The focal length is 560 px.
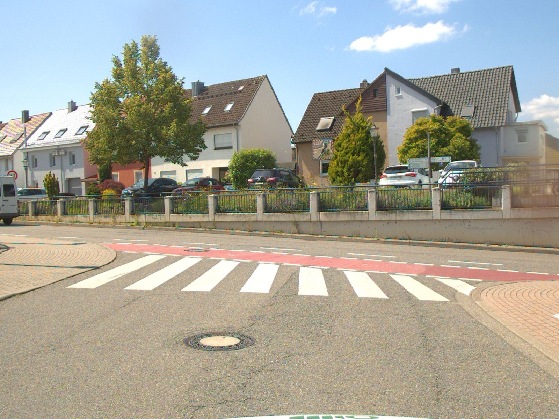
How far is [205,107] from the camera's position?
2224 inches

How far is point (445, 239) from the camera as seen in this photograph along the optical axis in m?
21.6

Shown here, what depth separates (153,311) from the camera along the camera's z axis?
779 centimetres

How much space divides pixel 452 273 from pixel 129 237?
13778 millimetres

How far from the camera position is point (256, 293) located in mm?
9263

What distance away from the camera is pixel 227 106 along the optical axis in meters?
54.2

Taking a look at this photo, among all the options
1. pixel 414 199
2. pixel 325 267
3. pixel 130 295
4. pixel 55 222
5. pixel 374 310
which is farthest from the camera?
pixel 55 222

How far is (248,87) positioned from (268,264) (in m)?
43.5

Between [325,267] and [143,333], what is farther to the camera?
[325,267]

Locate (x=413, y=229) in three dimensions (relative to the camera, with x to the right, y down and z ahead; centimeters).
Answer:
(529, 77, 2212)

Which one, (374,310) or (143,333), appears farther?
(374,310)

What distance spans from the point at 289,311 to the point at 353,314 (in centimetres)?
88

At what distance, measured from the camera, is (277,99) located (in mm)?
57036

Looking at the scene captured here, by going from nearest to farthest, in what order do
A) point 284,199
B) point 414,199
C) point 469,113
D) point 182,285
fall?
point 182,285, point 414,199, point 284,199, point 469,113

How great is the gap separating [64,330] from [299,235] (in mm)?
17216

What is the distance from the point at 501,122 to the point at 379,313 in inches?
1355

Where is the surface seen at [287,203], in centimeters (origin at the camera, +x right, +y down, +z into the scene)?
(36, -26, 2465)

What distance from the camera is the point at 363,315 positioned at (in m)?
7.66

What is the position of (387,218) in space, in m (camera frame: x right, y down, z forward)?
(4.35, 0.34, 22.45)

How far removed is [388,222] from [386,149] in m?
21.5

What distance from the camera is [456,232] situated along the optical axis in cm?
2146

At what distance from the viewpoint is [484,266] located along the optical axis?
14.4 meters
